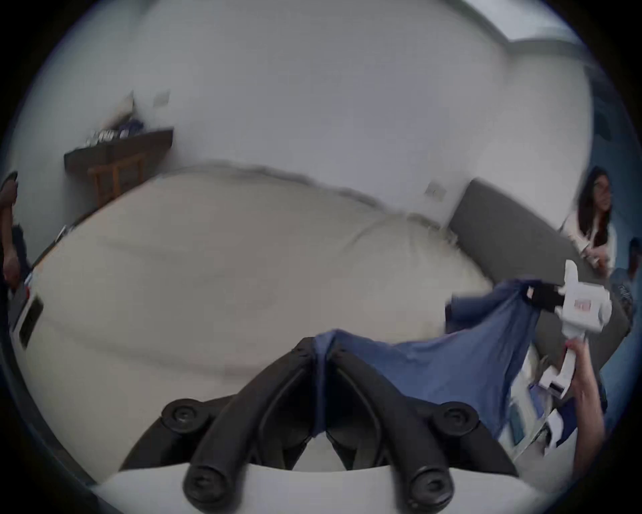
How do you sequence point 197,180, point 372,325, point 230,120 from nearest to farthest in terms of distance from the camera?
point 372,325 → point 197,180 → point 230,120

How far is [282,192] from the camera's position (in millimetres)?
903

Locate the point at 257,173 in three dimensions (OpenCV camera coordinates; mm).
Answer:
(-399, -530, 1080)

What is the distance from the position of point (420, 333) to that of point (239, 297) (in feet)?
1.45

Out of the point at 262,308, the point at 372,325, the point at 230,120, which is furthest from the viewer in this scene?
the point at 230,120

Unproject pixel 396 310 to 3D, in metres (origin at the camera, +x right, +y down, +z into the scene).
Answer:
(0.199, 0.138, 0.468)

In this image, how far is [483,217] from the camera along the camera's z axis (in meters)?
0.95

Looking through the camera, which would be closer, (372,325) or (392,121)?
(372,325)

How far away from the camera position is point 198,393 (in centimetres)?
19.8

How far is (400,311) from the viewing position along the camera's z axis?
468 mm

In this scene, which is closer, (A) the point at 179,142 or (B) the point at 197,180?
(B) the point at 197,180

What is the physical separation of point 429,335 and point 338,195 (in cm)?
91.8

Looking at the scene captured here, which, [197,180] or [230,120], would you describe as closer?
[197,180]

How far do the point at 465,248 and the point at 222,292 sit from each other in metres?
1.44

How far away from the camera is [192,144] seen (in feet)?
3.27

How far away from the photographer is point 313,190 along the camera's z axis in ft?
3.46

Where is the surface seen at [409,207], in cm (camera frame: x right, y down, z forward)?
(66.0, -37.4, 129.0)

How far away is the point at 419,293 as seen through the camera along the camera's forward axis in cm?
55.0

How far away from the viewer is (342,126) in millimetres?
985

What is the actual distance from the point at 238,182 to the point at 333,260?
2.247ft

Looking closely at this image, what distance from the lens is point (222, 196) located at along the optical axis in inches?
27.69

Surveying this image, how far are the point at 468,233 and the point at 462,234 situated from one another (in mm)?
66

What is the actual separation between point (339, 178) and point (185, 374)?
4.127ft
